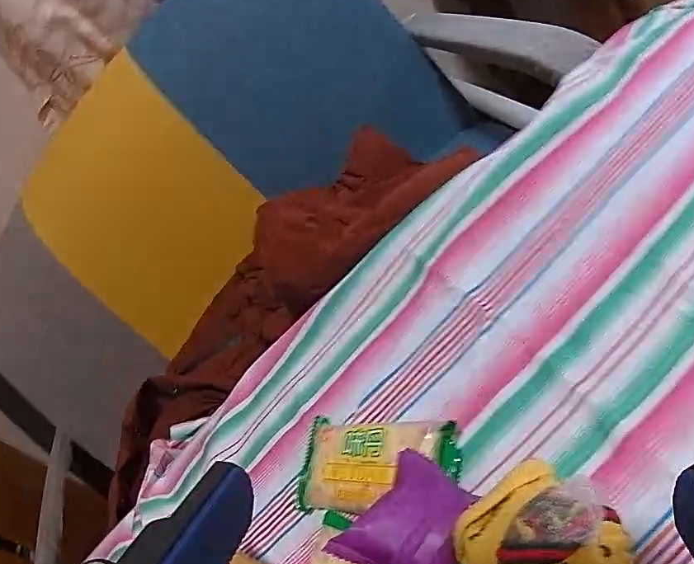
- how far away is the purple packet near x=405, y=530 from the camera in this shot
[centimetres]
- 19.7 centimetres.
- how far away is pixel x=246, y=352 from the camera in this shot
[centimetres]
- 77.2 centimetres.
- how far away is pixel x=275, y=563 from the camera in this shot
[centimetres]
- 29.3 centimetres.
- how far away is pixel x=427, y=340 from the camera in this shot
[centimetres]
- 31.2 centimetres.
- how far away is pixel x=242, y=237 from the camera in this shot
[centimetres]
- 90.3 centimetres.
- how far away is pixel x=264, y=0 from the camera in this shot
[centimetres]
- 78.4 centimetres.
